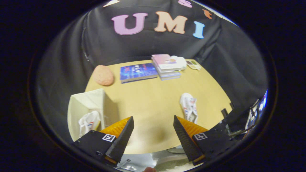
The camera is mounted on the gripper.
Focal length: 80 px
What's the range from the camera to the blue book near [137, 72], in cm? Depth: 55 cm.
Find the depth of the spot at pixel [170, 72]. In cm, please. Somewhere near 55 cm.
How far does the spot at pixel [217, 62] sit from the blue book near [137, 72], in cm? Close to 113 cm.
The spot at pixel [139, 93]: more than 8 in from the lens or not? yes
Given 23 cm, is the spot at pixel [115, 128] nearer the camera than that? yes
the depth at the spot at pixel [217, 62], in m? About 0.82 m.
